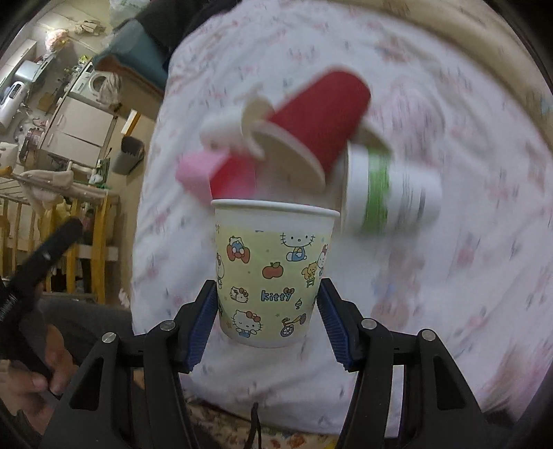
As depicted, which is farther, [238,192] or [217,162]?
[238,192]

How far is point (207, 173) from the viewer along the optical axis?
196mm

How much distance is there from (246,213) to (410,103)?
171mm

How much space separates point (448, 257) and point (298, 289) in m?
0.17

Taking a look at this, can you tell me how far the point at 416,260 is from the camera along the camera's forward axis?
162 millimetres

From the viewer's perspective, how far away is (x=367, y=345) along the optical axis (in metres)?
0.06

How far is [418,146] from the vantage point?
0.15 m

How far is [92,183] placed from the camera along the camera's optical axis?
156.2 cm

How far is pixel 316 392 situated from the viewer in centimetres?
16.1

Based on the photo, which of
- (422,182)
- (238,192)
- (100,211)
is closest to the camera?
(422,182)

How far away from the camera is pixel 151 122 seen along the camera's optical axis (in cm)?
132.0

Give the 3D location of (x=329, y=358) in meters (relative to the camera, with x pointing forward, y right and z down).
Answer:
(0.173, 0.059, 0.124)

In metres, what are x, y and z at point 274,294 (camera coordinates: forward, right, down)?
(0.092, 0.003, 0.028)

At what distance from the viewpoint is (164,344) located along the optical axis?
2.46 inches

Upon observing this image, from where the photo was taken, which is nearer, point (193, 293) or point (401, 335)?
point (401, 335)

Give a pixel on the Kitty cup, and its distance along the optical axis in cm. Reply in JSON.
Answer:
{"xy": [273, 276], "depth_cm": 9.0}

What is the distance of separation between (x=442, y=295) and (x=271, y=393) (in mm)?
200

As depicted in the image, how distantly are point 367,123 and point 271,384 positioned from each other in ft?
0.89
